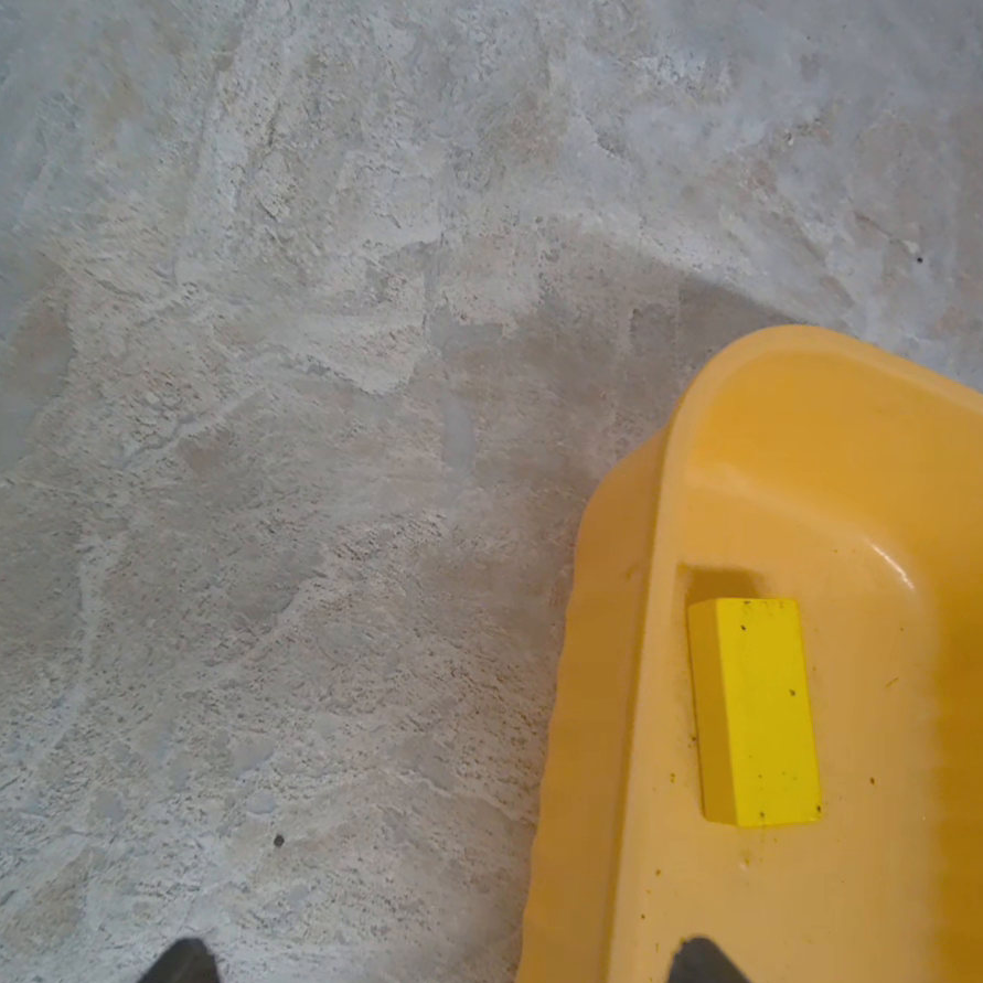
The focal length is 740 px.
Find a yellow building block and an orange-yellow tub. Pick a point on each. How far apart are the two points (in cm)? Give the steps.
Yellow building block: at (751, 707), depth ≈ 20.8 cm
Orange-yellow tub: at (957, 928), depth ≈ 22.2 cm
Offset across the image ≈ 9.3 cm
Depth offset = 22.2 − 20.8 = 1.4 cm
Total distance = √(offset across the image² + depth offset²) = √(9.3² + 1.4²) = 9.4 cm
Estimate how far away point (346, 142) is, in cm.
22.2
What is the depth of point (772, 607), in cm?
21.7
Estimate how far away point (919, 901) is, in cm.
22.7
